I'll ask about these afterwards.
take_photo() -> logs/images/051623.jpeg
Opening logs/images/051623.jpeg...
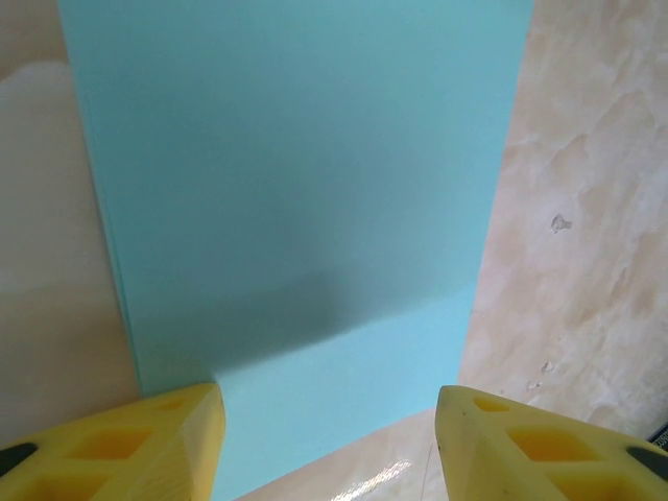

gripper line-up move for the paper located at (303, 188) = 0.2 inches to the left / 1.8 inches up.
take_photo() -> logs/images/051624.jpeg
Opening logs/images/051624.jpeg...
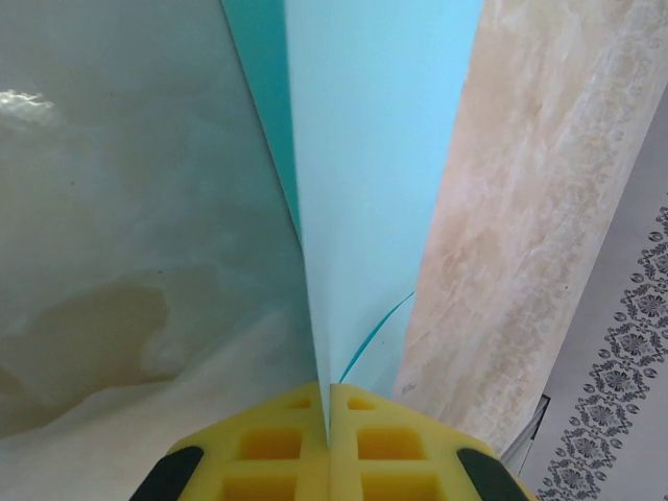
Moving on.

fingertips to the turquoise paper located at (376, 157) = 2.8 inches.
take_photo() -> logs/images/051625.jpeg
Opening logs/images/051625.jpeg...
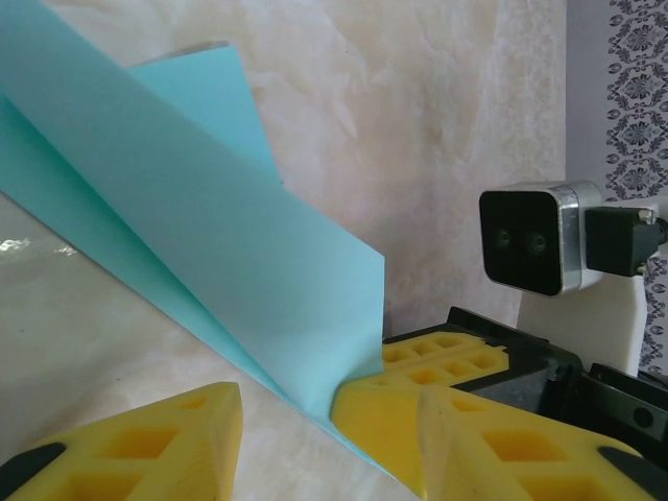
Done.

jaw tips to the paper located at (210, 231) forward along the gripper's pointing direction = 1.2 inches.
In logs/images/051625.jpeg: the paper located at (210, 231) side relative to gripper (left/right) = Left.
